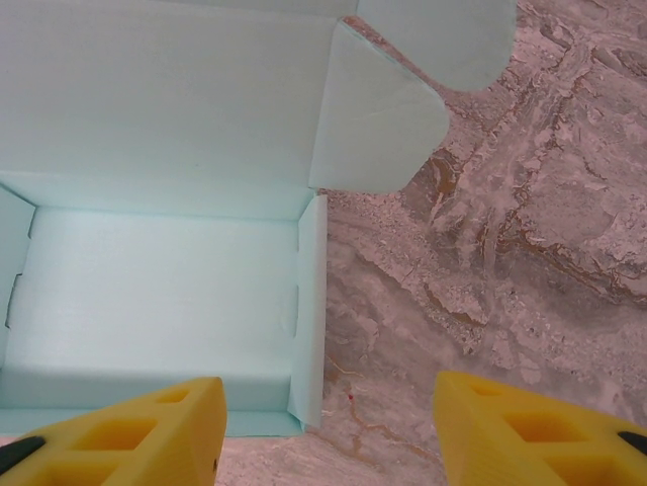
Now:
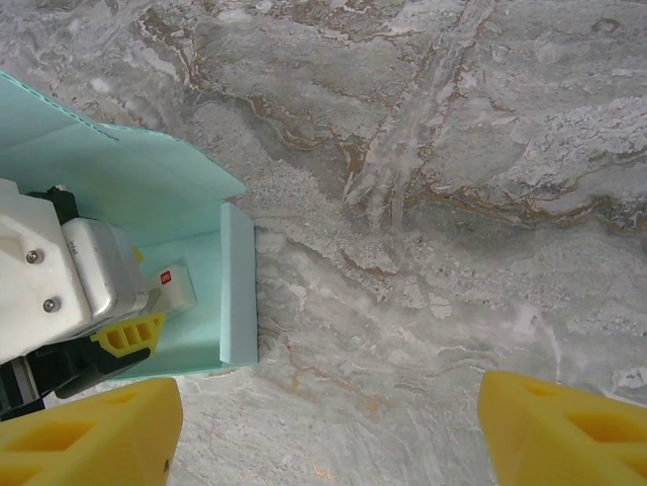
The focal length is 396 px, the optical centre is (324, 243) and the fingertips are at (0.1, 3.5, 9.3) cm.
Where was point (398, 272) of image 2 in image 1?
[488, 324]
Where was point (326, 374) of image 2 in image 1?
[398, 436]
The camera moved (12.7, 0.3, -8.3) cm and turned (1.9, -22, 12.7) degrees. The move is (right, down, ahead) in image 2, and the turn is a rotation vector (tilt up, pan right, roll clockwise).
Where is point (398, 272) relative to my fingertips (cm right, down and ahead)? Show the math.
In image 1: (488, 324)
Lens distortion: small
Without the rotation = (488, 324) rotated by (-1.9, 22, -12.7) degrees = (737, 294)
Shift in x = 737 - 398 = 339 px
Pixels from centre = 737 - 324 = 413 px
Depth = (focal length · move right - pixels from centre · move ahead) / shift = (396 · 12.7 - 413 · (-8.3)) / 339 = (5029.2 - (-3427.9)) / 339 = 8457.1 / 339 = 24.9 cm
Right of the camera = (x - centre x) · depth / focal length = (398 - 324) · 24.9 / 396 = 4.7 cm
Down from the camera = (y - centre y) · depth / focal length = (272 - 243) · 24.9 / 396 = 1.8 cm
Offset = (right, down, depth) - fingertips = (4.7, 1.8, 24.9) - (0.1, 3.5, 9.3) = (4.6, -1.7, 15.6) cm
Between the fingers? no
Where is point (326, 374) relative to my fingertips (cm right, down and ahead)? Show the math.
In image 1: (398, 436)
Lens distortion: small
Without the rotation = (398, 436) rotated by (-1.9, 22, -12.7) degrees = (635, 447)
Shift in x = 635 - 326 = 309 px
Pixels from centre = 635 - 324 = 311 px
Depth = (focal length · move right - pixels from centre · move ahead) / shift = (396 · 12.7 - 311 · (-8.3)) / 309 = (5029.2 - (-2581.3)) / 309 = 7610.5 / 309 = 24.6 cm
Right of the camera = (x - centre x) · depth / focal length = (326 - 324) · 24.6 / 396 = 0.1 cm
Down from the camera = (y - centre y) · depth / focal length = (374 - 243) · 24.6 / 396 = 8.1 cm
Offset = (right, down, depth) - fingertips = (0.1, 8.1, 24.6) - (0.1, 3.5, 9.3) = (0.0, 4.6, 15.3) cm
Between the fingers? no
